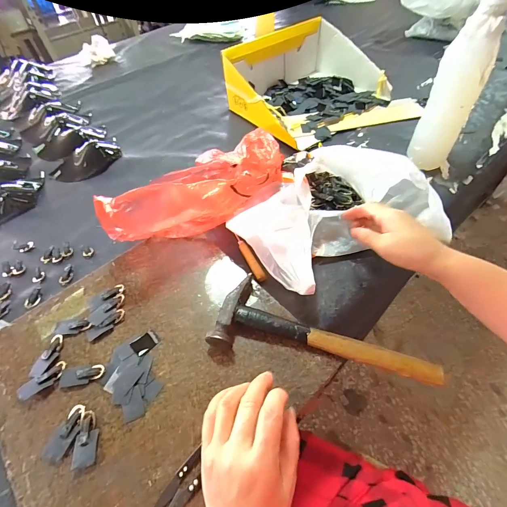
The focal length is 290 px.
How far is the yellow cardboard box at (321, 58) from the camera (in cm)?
60.8
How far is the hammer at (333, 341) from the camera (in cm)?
31.2
